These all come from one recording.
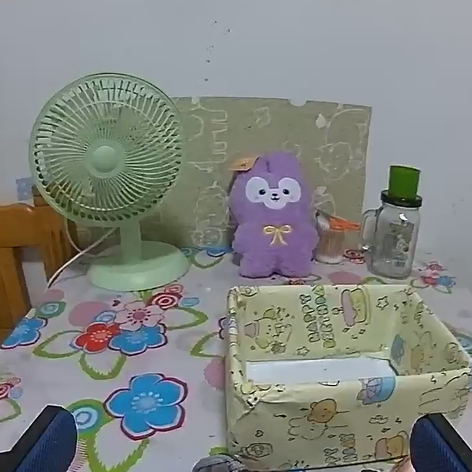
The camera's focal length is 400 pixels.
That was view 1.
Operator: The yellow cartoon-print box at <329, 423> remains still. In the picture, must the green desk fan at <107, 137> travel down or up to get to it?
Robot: down
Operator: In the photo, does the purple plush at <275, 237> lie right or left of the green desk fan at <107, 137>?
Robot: right
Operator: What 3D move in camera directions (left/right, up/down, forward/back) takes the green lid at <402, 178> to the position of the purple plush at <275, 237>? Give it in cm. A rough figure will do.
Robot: 20 to the left / 10 down / 4 forward
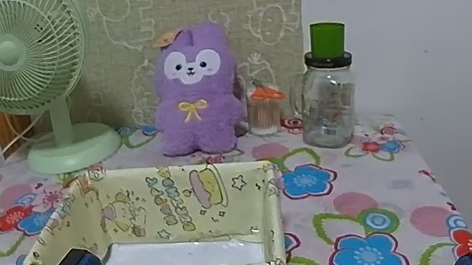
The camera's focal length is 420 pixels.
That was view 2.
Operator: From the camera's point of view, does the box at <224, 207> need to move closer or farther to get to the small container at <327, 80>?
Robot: farther
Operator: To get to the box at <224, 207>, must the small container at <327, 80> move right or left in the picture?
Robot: left
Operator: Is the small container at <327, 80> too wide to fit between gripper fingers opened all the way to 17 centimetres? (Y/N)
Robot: N
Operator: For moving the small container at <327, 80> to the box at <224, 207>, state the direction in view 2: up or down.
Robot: down
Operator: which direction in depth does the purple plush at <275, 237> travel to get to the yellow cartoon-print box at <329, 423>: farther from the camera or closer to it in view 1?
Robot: closer
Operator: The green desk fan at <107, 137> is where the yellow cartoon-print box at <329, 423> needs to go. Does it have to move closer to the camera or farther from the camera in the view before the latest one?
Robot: farther
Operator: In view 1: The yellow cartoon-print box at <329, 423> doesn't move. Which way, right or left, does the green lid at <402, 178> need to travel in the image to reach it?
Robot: left
